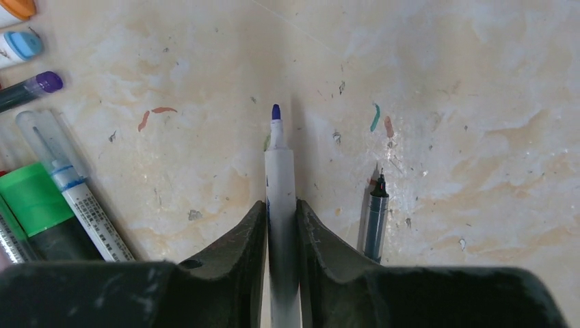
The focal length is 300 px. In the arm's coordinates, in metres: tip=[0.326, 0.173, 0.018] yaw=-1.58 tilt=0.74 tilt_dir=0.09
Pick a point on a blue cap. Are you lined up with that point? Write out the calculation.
Blue cap: at (24, 44)
Spot straight below the gripper: (282, 206)
Offset right in the image ≈ -0.119 m
Offset up in the image ≈ 0.077 m
Image right, in the arm's axes = (cos(yaw), sin(yaw)) = (cos(-1.58), sin(-1.58)) = (-0.009, -1.000)
Image up, in the arm's axes = (-sin(yaw), cos(yaw)) = (1.000, -0.009)
Move = offset right * image right + offset up * image up = -0.119 * (-0.009, -1.000) + 0.077 * (1.000, -0.009) = (0.078, 0.118) m
Goal = tip + move = (0.326, 0.173) + (0.078, 0.118) = (0.404, 0.291) m
Distance to move = sqrt(0.078^2 + 0.118^2) = 0.141 m
Lined up (within 0.02 m)? 0.141 >= 0.02, so no
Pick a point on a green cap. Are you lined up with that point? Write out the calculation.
Green cap: at (29, 191)
Spot straight below the gripper: (282, 206)
Offset right in the image ≈ -0.125 m
Offset up in the image ≈ 0.007 m
Image right, in the arm's axes = (cos(yaw), sin(yaw)) = (cos(-1.58), sin(-1.58)) = (-0.009, -1.000)
Image up, in the arm's axes = (-sin(yaw), cos(yaw)) = (1.000, -0.009)
Move = offset right * image right + offset up * image up = -0.125 * (-0.009, -1.000) + 0.007 * (1.000, -0.009) = (0.008, 0.125) m
Goal = tip + move = (0.326, 0.173) + (0.008, 0.125) = (0.334, 0.298) m
Distance to move = sqrt(0.008^2 + 0.125^2) = 0.125 m
Lined up (within 0.02 m)? 0.125 >= 0.02, so no
